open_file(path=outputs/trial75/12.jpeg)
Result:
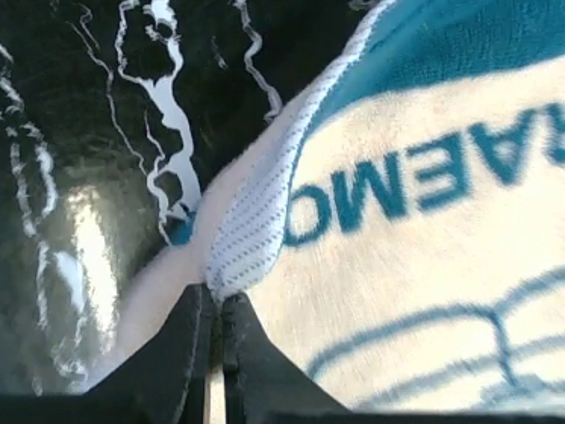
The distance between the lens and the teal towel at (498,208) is 9.3 in.
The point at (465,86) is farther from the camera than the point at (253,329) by 4.4 in.
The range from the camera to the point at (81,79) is 8.4 in.
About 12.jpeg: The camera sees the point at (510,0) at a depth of 8.3 in.
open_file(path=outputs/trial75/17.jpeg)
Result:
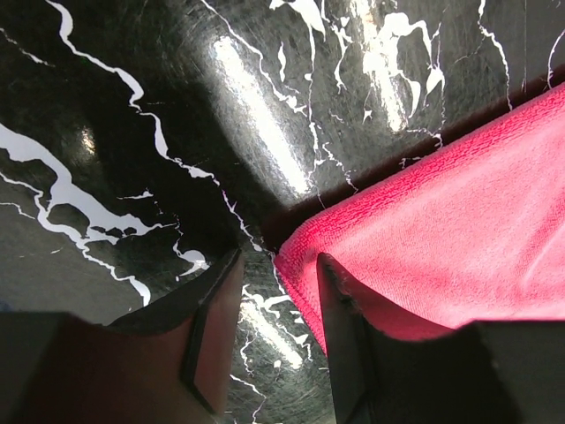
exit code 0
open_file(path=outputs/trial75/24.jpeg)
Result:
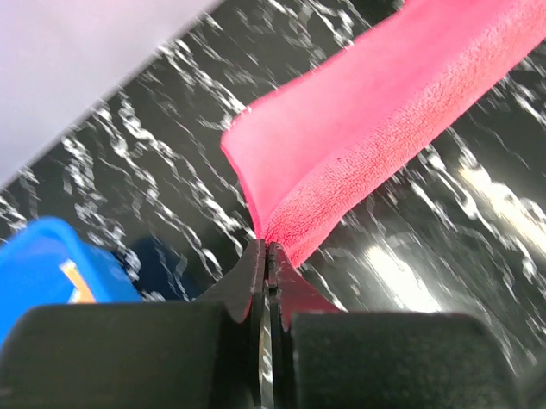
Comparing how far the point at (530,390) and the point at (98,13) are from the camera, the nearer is the point at (530,390).
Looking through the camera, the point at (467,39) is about 6.3 in away.
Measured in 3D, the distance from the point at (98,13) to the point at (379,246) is 19.9 in.
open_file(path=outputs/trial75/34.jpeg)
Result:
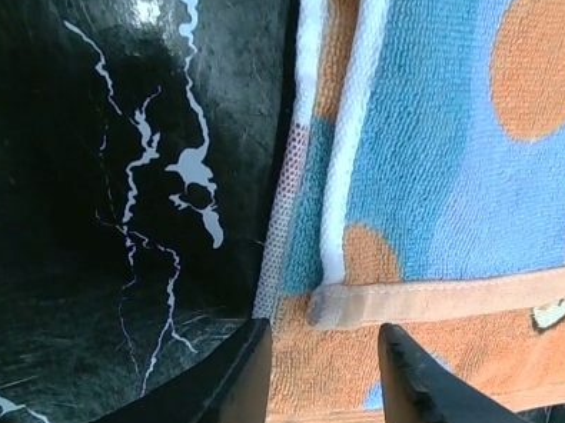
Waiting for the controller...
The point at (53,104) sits 4.6 in from the camera.
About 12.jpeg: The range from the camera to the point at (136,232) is 9.0 in.
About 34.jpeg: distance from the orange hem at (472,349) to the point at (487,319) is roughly 0.5 in
